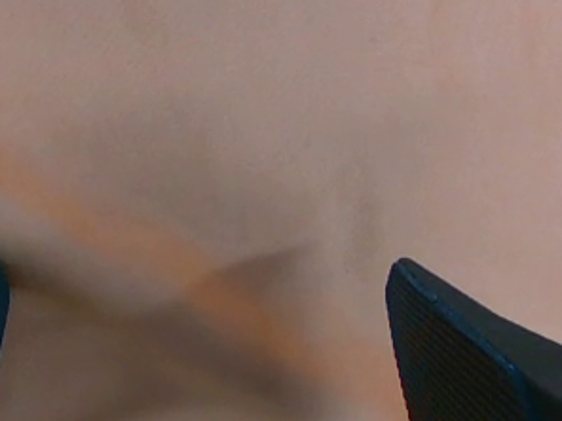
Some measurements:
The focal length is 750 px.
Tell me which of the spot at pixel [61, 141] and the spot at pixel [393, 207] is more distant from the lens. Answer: the spot at pixel [393, 207]
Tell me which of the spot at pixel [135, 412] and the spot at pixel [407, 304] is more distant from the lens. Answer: the spot at pixel [135, 412]
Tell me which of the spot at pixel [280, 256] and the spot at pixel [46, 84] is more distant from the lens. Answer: the spot at pixel [280, 256]
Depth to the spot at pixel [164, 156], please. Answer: 15.6 cm
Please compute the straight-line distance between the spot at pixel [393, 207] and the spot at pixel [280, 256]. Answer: 3.0 cm
